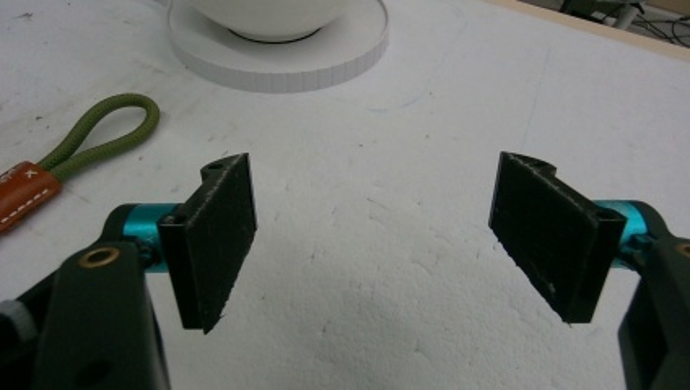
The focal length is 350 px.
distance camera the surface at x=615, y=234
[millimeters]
75mm
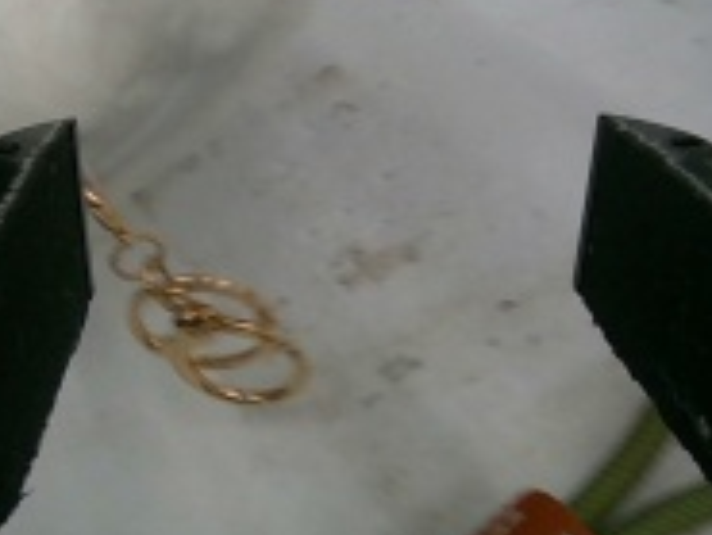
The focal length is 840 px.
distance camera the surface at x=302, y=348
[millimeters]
198mm
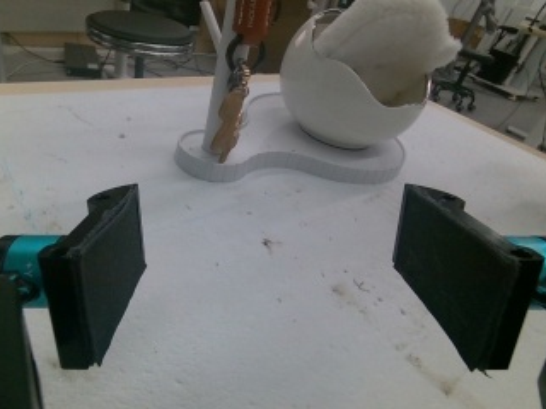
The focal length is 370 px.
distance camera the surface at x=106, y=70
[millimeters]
1925mm
